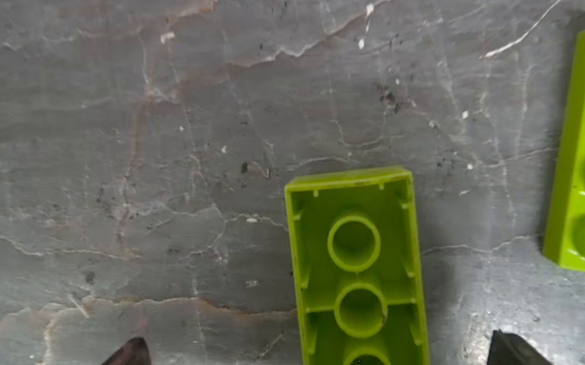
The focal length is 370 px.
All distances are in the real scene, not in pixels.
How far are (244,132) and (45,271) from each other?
0.257 ft

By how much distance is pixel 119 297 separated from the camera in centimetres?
12.8

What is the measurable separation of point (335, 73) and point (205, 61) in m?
0.040

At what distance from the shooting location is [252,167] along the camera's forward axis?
117 millimetres

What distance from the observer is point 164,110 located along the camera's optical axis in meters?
0.119

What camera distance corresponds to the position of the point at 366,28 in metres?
0.107

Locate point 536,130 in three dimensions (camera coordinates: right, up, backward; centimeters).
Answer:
(7.3, 1.5, -10.4)

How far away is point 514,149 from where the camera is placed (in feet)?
0.345

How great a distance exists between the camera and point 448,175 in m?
0.109

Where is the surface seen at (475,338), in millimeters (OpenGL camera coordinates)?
(57, -45, -114)

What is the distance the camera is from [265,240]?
0.392 feet

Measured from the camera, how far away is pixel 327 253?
0.324 ft

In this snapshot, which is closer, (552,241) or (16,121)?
(552,241)

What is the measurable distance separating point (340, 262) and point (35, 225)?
3.99 inches

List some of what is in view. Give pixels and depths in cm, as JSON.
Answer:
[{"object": "upturned green brick", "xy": [359, 309], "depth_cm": 10.0}]
